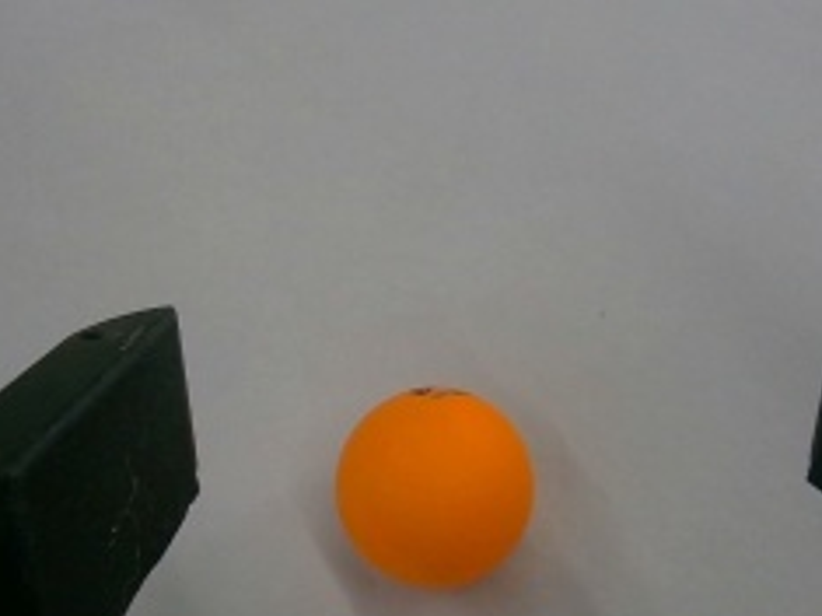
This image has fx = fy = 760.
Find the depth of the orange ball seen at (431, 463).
That's 144 mm.
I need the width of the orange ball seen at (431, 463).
That'd be about 38 mm.
